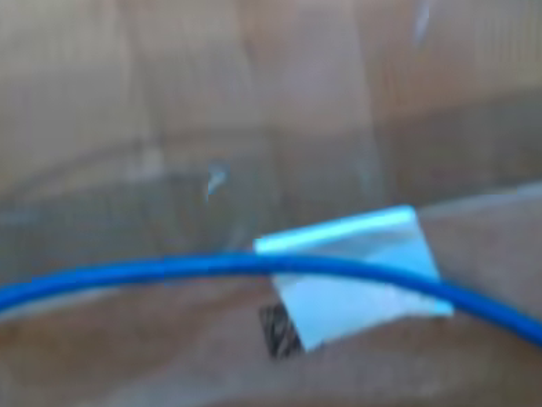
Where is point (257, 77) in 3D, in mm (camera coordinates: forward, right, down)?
(327, -5, -49)

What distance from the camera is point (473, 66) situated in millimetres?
332

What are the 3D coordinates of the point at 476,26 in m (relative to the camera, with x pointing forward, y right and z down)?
(0.325, 0.080, -0.069)

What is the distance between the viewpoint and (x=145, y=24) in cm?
31.5

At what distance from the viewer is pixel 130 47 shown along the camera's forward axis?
0.319 metres

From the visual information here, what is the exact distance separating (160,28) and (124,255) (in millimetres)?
100

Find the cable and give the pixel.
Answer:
[86,280]

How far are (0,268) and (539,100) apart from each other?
23.4cm

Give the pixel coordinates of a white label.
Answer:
[356,290]

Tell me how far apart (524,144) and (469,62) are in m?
0.044

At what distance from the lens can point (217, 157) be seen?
1.118ft

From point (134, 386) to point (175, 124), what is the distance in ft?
0.338

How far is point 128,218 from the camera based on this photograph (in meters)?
0.350

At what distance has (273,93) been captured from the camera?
1.083 ft

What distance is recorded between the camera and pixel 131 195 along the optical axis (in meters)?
0.346

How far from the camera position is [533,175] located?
0.353 metres
